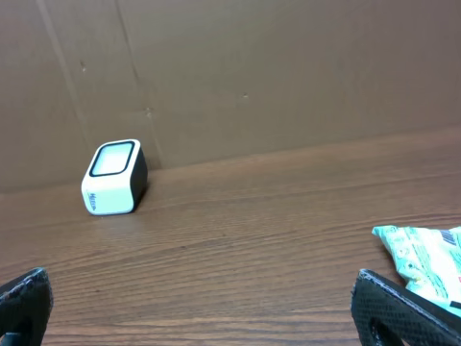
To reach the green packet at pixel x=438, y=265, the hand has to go right.
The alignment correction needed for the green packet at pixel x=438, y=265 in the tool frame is 8 in right and 4 in down.
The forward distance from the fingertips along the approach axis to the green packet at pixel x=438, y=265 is 5 in.
